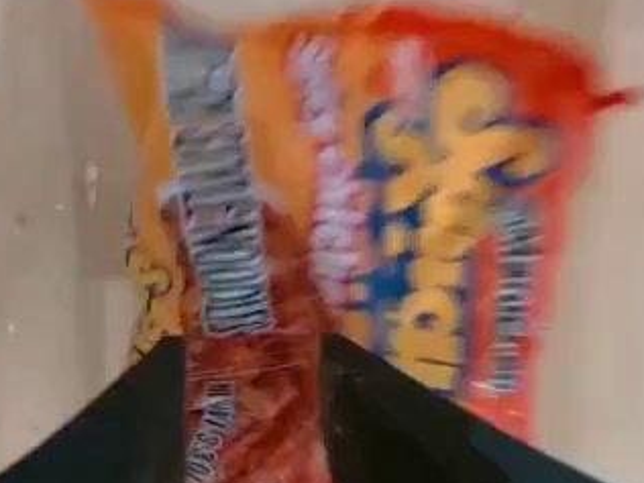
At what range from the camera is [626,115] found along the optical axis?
18.9 centimetres

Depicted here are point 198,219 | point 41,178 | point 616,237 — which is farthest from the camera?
point 616,237

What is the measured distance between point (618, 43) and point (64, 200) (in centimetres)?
15.0

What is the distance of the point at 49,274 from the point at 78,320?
1.5 cm

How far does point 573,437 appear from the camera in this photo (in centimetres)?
20.3

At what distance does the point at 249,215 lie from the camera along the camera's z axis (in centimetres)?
10.7

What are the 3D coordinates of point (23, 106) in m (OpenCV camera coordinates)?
(-0.080, -0.036, 0.166)

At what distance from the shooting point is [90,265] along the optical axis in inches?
6.91

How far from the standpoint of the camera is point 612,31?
0.185 meters

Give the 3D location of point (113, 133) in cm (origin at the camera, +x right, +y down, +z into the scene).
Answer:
(-5.6, -2.9, 17.1)

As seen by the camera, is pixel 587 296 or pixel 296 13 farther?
pixel 587 296

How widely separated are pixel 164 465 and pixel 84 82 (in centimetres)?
12.2

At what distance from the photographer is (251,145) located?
108mm

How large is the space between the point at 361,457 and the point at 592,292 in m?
0.127

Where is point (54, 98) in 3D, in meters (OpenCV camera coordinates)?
(-0.071, -0.038, 0.167)

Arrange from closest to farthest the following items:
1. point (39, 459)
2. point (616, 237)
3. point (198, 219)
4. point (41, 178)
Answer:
1. point (39, 459)
2. point (198, 219)
3. point (41, 178)
4. point (616, 237)

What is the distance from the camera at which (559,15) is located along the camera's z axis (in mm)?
183

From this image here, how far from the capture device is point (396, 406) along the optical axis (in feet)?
0.268

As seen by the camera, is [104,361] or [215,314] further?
[104,361]

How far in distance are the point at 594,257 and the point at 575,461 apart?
59 millimetres

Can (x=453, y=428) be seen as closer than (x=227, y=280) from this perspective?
Yes

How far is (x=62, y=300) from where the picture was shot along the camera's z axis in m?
0.176

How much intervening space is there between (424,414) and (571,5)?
0.140 m
